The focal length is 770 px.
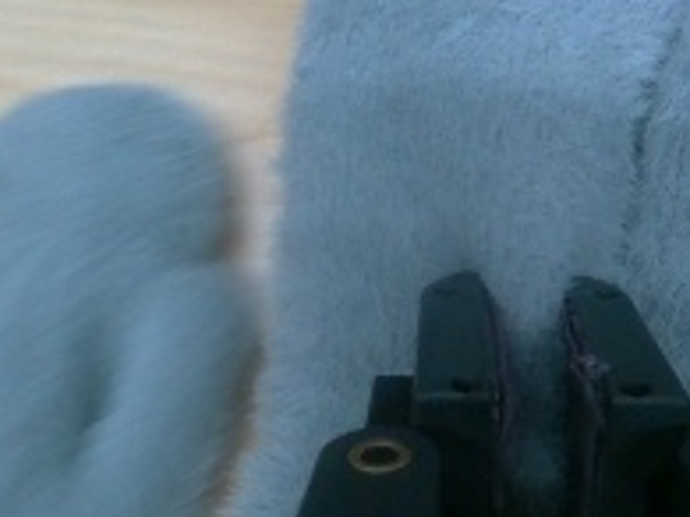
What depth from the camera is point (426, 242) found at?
113mm

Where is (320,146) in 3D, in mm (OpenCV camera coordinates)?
(-3, -17, 124)

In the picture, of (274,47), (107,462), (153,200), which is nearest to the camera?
(107,462)

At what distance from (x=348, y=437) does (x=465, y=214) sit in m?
0.046

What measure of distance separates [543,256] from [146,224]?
0.421 ft

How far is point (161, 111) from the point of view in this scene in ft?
0.734

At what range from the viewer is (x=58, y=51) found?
0.883ft

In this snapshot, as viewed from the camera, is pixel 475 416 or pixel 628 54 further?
pixel 628 54

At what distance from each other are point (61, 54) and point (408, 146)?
0.618ft

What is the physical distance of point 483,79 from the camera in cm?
11.2

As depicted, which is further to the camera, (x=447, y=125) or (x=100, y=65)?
(x=100, y=65)

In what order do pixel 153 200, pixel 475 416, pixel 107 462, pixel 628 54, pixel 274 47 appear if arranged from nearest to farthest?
1. pixel 475 416
2. pixel 628 54
3. pixel 107 462
4. pixel 153 200
5. pixel 274 47

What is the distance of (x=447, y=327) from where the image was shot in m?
0.090

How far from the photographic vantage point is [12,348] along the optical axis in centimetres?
19.4

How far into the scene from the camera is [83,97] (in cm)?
22.3

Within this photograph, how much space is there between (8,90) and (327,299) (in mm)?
190

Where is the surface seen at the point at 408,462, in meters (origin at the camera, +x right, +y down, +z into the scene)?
(0.006, 0.019, 0.070)

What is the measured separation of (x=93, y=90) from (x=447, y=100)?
142mm

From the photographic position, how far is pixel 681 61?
10.7cm

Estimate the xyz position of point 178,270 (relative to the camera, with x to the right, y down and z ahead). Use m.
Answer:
(-0.041, 0.004, 0.202)

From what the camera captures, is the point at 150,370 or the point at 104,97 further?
the point at 104,97

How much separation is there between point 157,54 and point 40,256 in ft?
0.303

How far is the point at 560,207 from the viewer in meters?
0.104
